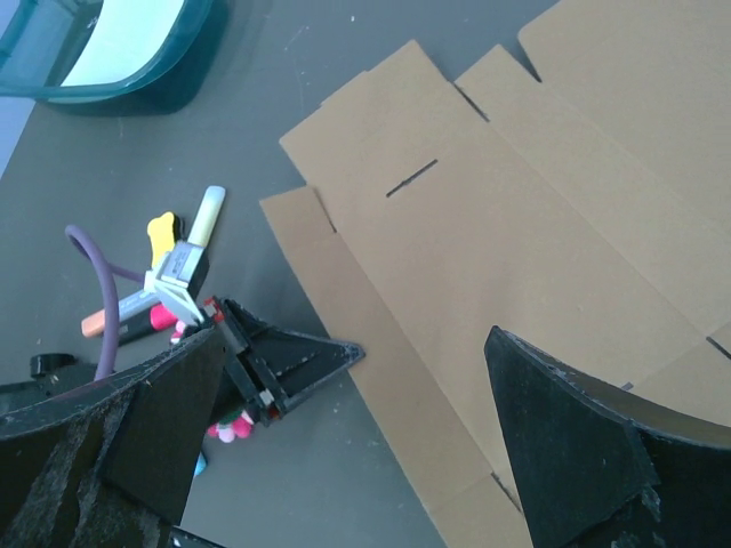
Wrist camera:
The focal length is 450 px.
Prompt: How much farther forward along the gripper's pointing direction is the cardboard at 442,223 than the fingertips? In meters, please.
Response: 0.224 meters.

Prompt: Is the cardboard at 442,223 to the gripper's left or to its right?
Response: Right.

